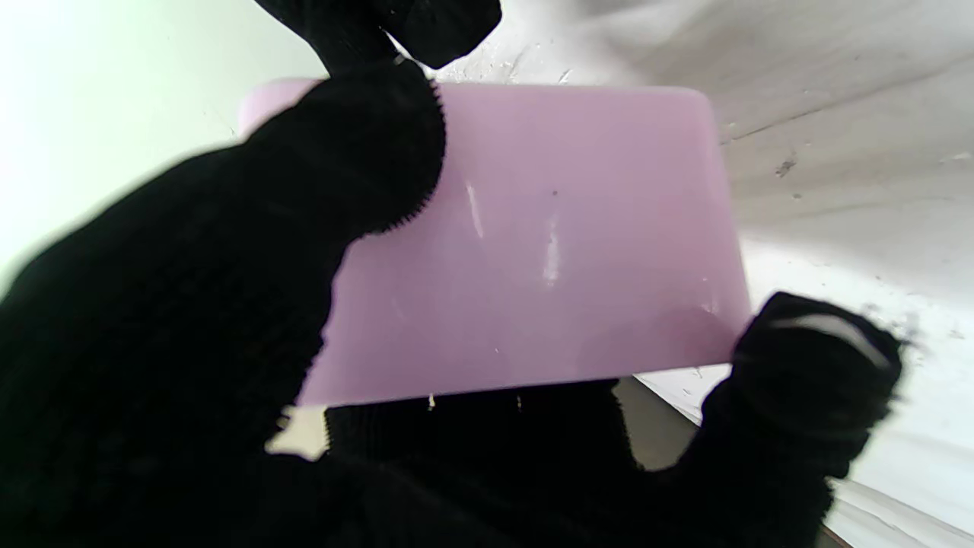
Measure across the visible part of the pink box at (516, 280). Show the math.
Real size: about 7.5 cm
Opposite edges: (496, 85), (527, 386)
Apparent size = sqrt((527 - 496)^2 + (386 - 85)^2) = 303 px
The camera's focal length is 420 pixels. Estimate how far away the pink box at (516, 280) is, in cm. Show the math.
Depth = focal length * real size / apparent size = 420 * 7.5 / 303 = 10.4 cm
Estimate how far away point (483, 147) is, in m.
0.10
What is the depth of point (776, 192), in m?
0.17
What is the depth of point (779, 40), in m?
0.14
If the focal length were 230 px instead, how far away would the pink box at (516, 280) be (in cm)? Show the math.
Depth = focal length * real size / apparent size = 230 * 7.5 / 303 = 5.7 cm
